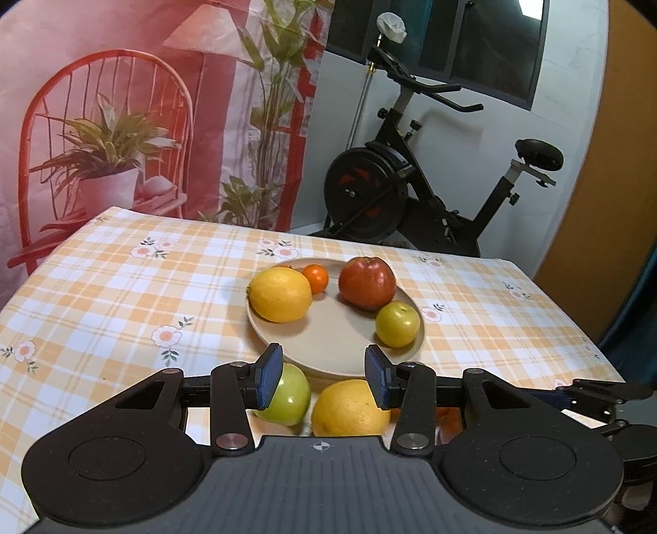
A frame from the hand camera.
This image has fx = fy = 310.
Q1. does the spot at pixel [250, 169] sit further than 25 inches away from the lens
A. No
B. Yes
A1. B

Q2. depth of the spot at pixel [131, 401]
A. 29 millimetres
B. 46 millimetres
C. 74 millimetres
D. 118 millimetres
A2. C

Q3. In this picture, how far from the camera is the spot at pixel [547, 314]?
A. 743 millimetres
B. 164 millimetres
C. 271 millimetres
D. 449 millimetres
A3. D

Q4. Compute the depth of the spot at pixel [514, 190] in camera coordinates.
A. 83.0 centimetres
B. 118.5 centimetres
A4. B

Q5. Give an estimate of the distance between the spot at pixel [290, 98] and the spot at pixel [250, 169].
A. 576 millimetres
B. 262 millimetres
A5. B

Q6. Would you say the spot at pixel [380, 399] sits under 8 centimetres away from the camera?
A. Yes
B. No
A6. B

